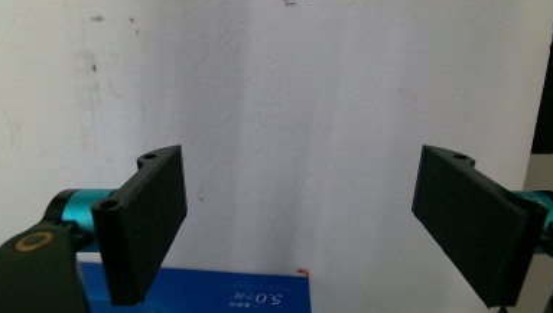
Q1. how far apart the surface at (51, 31) and the surface at (279, 224)
A rough figure will do.
A1. 0.20 m.

Q2. How far back from the lens is the surface at (279, 224)? A rough figure will do.
A2. 0.23 m.

Q3. Tell me the distance from the viewpoint to the surface at (416, 6). A rough figure will do.
A3. 0.19 m.

